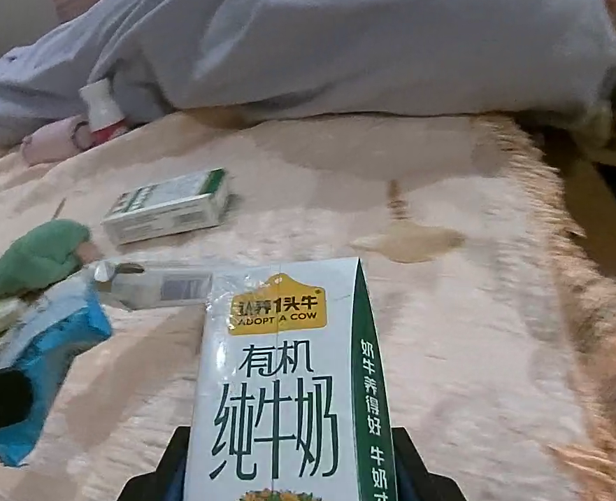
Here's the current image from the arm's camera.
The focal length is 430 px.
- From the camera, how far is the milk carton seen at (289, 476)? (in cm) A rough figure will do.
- About 8 cm
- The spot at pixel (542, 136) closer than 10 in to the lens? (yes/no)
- No
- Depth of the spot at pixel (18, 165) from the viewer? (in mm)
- About 589 mm
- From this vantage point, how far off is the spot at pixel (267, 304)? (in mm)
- About 115 mm
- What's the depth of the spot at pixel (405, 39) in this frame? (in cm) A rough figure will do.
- About 29 cm
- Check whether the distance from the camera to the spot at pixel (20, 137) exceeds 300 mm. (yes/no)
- Yes
